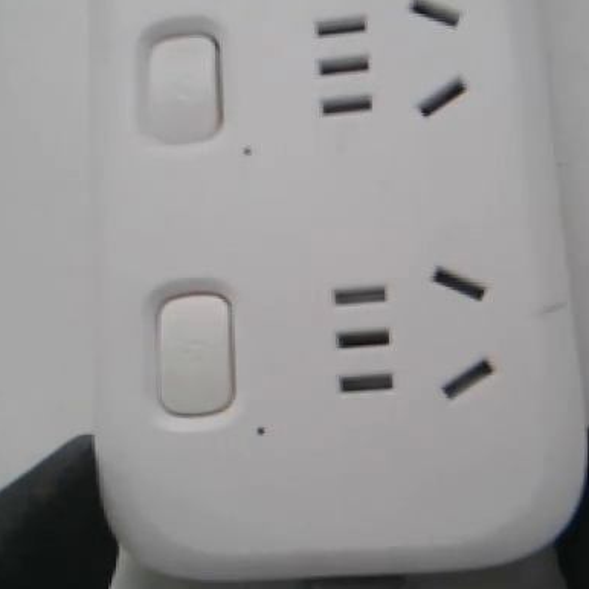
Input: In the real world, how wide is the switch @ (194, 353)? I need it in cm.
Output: 1.1 cm.
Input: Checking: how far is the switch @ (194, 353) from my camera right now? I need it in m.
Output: 0.106 m.
